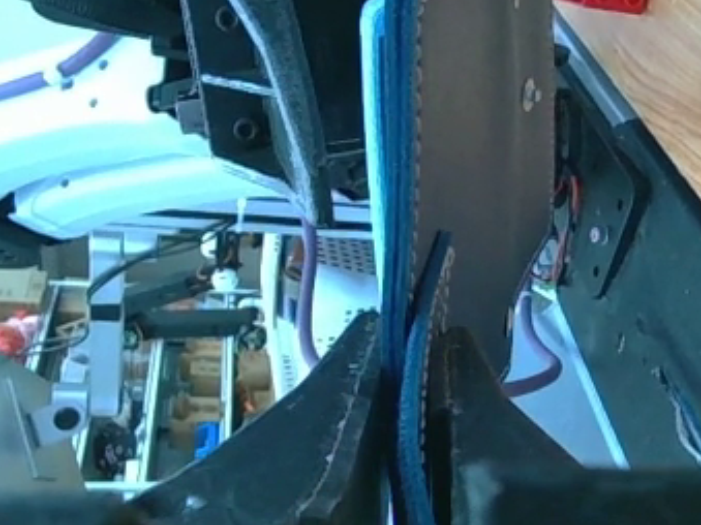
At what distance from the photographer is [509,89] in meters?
0.156

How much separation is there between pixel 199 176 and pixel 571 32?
234 millimetres

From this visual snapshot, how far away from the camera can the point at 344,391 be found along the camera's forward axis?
0.108 m

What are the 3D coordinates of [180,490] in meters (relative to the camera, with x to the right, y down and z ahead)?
(-0.014, 0.020, 0.079)

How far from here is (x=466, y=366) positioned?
0.116 meters

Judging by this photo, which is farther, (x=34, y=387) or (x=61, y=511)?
(x=34, y=387)

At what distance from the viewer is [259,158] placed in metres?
0.244

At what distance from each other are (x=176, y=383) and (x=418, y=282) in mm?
4693

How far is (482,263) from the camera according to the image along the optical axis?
0.499 feet

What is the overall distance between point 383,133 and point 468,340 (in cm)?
3.4

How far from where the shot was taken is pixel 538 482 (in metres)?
0.034

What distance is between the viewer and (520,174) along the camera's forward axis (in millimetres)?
166

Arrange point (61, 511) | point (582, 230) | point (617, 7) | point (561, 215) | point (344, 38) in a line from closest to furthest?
point (61, 511) → point (344, 38) → point (617, 7) → point (582, 230) → point (561, 215)

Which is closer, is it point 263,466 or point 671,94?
point 263,466

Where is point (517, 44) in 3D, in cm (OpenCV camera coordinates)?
(3.1, -4.0, 15.7)

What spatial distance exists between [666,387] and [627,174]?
104 millimetres

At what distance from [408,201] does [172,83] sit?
297 millimetres

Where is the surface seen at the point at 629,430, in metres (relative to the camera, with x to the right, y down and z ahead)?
(0.131, 0.079, 0.407)

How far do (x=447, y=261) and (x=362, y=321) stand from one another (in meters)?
0.017

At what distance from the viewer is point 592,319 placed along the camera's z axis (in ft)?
1.493

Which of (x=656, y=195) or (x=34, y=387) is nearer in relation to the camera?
(x=656, y=195)

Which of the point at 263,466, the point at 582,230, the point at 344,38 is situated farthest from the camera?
the point at 582,230

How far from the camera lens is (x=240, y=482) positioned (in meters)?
0.081
